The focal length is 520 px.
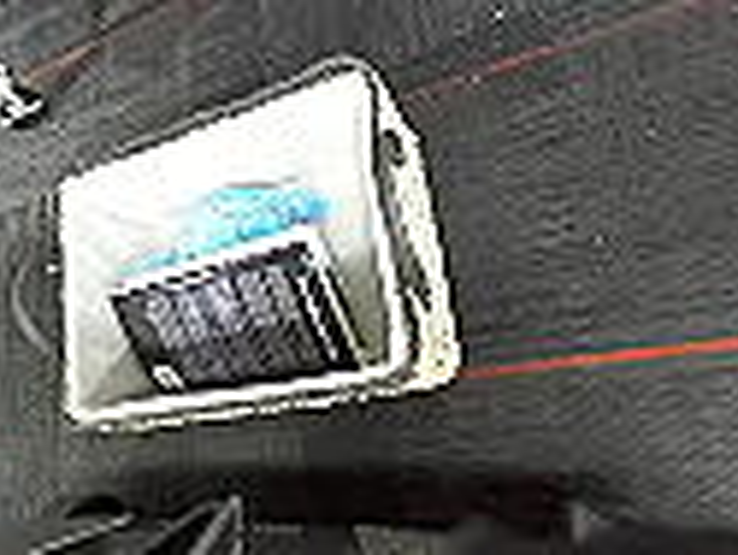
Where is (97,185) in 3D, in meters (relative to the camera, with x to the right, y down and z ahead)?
(-0.312, -0.106, 0.565)

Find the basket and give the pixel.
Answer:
(262, 138)

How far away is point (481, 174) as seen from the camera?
0.58 meters

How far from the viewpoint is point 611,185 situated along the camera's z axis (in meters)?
0.53

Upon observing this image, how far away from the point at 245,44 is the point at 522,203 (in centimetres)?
45.4

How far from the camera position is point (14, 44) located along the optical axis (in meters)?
0.92

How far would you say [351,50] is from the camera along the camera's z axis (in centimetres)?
66.3

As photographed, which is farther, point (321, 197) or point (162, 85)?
point (162, 85)

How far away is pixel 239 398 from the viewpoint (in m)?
0.44

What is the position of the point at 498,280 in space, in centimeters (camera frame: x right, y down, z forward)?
(13.3, 0.3, 55.3)

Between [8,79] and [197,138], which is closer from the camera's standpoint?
[197,138]

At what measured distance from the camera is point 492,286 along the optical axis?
553 millimetres

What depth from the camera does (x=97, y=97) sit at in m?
0.81

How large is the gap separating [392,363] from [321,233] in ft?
0.83

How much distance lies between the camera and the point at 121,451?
0.68 m

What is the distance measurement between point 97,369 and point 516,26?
598 millimetres

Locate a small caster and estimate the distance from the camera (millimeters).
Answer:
(14, 97), 796 millimeters

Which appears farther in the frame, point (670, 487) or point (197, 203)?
point (197, 203)

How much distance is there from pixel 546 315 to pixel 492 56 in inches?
11.67
